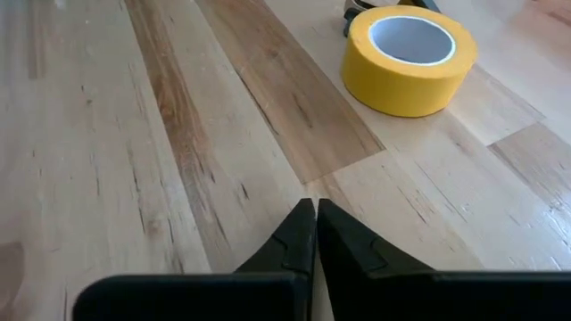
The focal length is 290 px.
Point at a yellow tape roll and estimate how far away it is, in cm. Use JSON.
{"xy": [411, 53], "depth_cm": 15.6}
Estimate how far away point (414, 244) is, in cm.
10.8
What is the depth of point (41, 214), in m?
0.111
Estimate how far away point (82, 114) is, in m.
0.140
